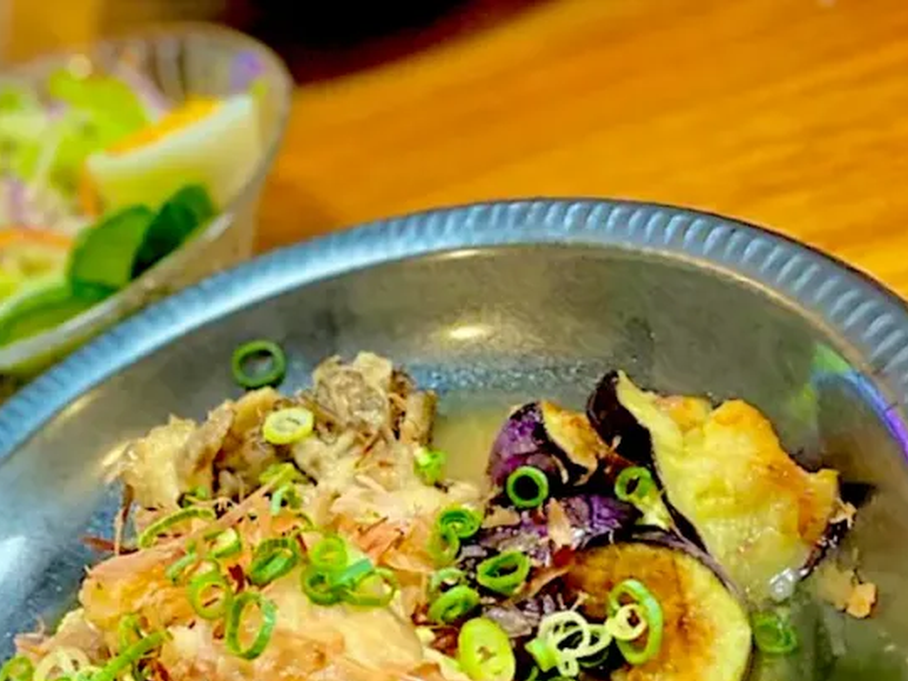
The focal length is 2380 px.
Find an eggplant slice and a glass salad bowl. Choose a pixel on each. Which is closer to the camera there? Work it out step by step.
Eggplant slice: pixel (727, 483), depth ≈ 41.5 cm
Glass salad bowl: pixel (79, 253), depth ≈ 51.5 cm
Depths: 41.5 < 51.5
Answer: eggplant slice
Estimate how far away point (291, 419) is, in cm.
45.5
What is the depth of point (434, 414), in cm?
46.3
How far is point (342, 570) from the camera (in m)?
0.406
